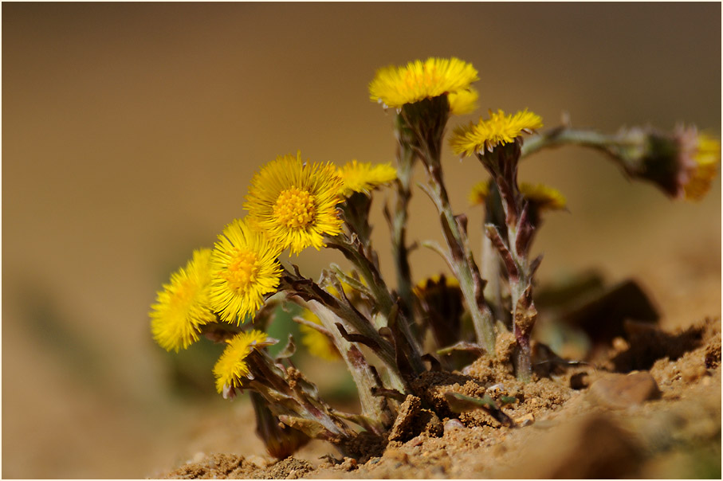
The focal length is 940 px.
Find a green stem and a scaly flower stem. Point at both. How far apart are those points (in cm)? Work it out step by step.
Green stem: pixel (462, 263), depth ≈ 23.4 cm
Scaly flower stem: pixel (513, 247), depth ≈ 23.5 cm
Gap in the image plane ≈ 1.3 cm
Depth gap = 23.5 − 23.4 = 0.1 cm
Distance = √(gap in the image plane² + depth gap²) = √(1.3² + 0.1²) = 1.3 cm
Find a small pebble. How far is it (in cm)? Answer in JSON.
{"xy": [624, 389], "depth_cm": 20.1}
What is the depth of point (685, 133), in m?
0.258
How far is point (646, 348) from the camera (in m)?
0.259
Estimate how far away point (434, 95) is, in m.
0.222
